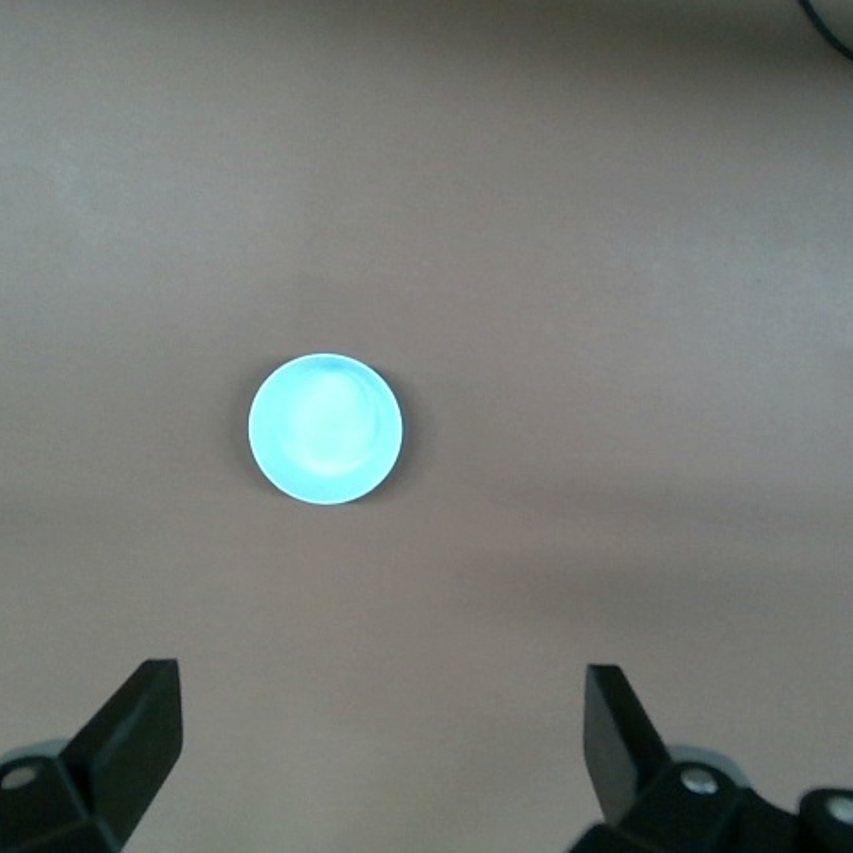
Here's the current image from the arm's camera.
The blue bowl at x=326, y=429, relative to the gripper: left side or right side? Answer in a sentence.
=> I'm going with left.
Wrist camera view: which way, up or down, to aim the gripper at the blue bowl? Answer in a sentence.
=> Camera frame says up.
